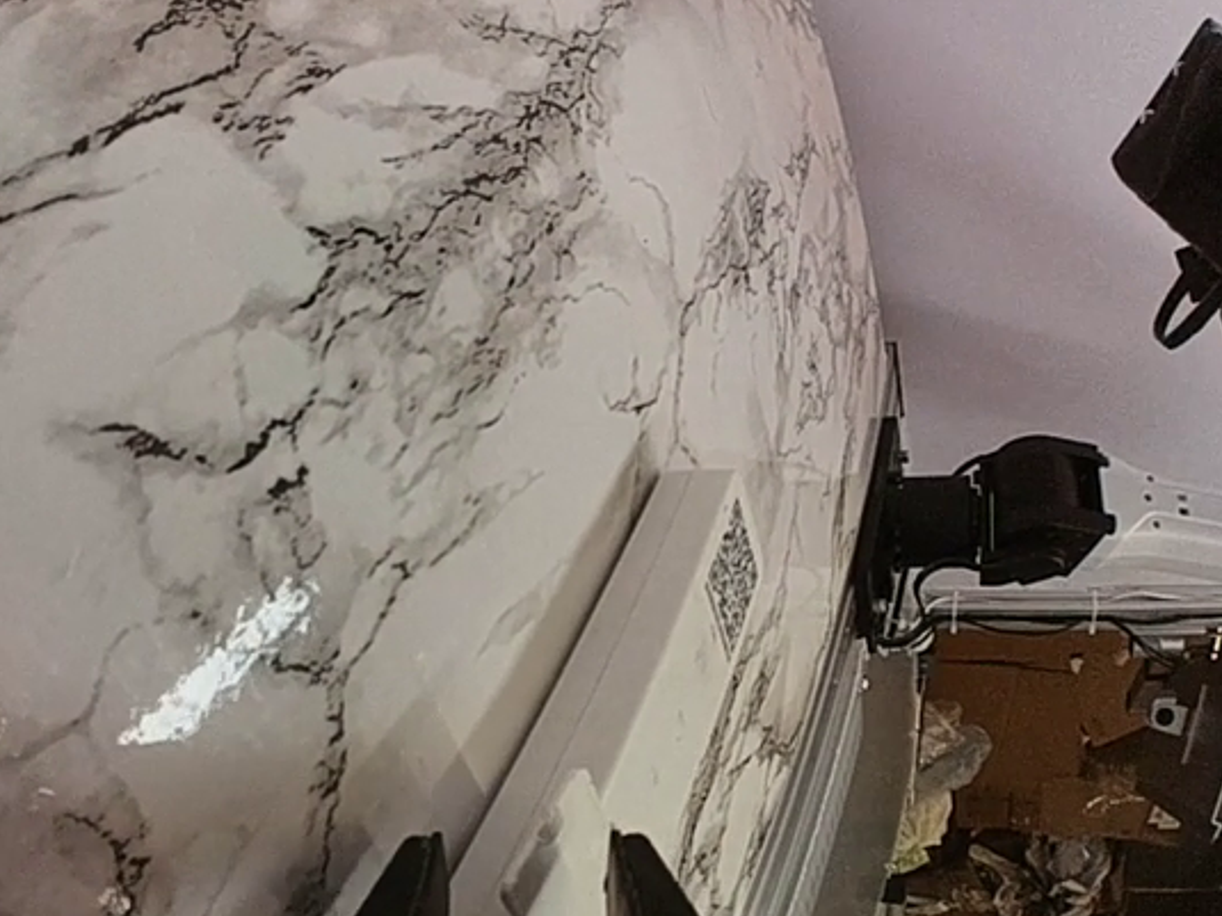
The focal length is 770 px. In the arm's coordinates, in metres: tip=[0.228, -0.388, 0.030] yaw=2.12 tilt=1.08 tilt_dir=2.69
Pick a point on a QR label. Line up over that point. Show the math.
QR label: at (736, 572)
Going straight down, the gripper lands at: (527, 868)
Error right in the picture ≈ 0.086 m
Error up in the picture ≈ 0.034 m
Picture right, in the arm's axes = (cos(yaw), sin(yaw)) = (cos(2.12), sin(2.12)) = (-0.522, 0.853)
Picture up, in the arm's axes = (-sin(yaw), cos(yaw)) = (-0.853, -0.522)
Move = error right · picture right + error up · picture up = 0.086 · (-0.522, 0.853) + 0.034 · (-0.853, -0.522) = (-0.074, 0.056) m
Target = tip + move = (0.228, -0.388) + (-0.074, 0.056) = (0.154, -0.332) m
Length of the move = √((-0.074)² + 0.056²) = 0.093 m
Lined up before moving (within 0.02 m)? 0.093 ≥ 0.02, so no
